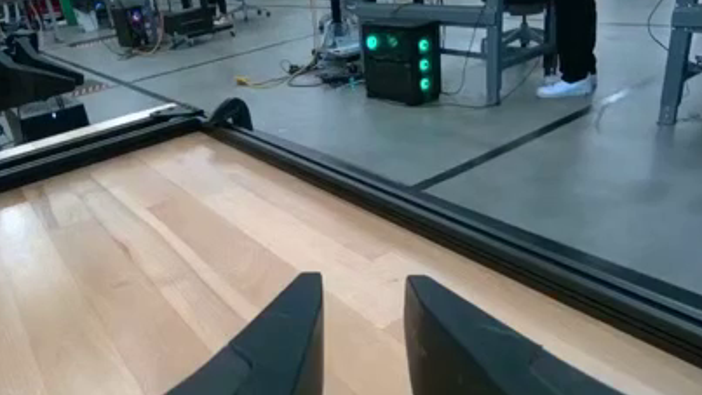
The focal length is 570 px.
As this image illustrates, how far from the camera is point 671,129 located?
8.864 feet

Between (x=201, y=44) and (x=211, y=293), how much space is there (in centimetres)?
512.0

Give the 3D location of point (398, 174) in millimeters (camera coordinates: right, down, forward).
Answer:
(203, -100, 2542)

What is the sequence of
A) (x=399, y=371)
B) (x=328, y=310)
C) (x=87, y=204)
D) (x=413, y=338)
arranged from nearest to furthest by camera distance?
(x=413, y=338) → (x=399, y=371) → (x=328, y=310) → (x=87, y=204)

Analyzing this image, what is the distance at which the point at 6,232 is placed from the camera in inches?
21.23

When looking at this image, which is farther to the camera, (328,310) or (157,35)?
(157,35)

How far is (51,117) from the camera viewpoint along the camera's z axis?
6.750 ft

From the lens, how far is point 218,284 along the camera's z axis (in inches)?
16.57

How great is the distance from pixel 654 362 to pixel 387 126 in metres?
2.870

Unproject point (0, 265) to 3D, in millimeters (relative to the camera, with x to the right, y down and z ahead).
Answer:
(-317, 61, 481)

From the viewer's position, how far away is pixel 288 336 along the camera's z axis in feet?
0.257

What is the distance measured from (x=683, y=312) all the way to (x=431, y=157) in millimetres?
2386

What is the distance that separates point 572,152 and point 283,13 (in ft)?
12.253

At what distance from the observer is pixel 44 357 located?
1.176 feet

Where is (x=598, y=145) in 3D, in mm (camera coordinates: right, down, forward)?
(1109, -234, 2628)

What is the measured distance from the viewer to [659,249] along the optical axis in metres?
1.825

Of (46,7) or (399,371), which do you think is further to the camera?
(46,7)

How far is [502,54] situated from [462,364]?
3439 mm

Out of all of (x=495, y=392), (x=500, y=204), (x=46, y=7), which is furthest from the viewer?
(x=46, y=7)

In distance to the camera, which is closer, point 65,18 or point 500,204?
point 500,204

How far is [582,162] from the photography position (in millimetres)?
2472

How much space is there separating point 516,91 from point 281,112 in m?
1.445

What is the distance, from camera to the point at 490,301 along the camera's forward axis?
1.207 ft
